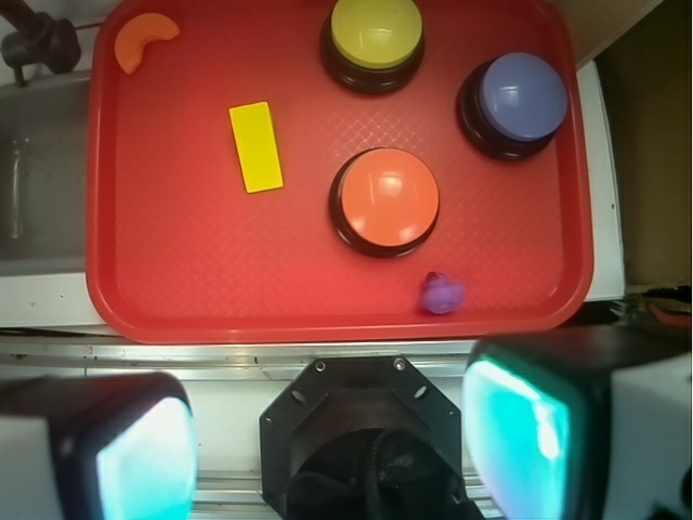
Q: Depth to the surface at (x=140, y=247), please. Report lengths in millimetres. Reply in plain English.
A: From where the picture was taken, the surface at (x=140, y=247) is about 306 mm away.
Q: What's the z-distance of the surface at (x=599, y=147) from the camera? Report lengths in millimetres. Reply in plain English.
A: Looking through the camera, the surface at (x=599, y=147) is about 321 mm away.
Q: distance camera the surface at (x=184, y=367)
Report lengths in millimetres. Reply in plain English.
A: The surface at (x=184, y=367) is at a depth of 301 mm.
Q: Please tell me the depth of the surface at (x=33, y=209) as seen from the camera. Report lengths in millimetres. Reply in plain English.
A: The camera's distance to the surface at (x=33, y=209) comes out to 308 mm.
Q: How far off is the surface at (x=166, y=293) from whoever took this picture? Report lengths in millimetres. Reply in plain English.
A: The camera depth at the surface at (x=166, y=293) is 305 mm.
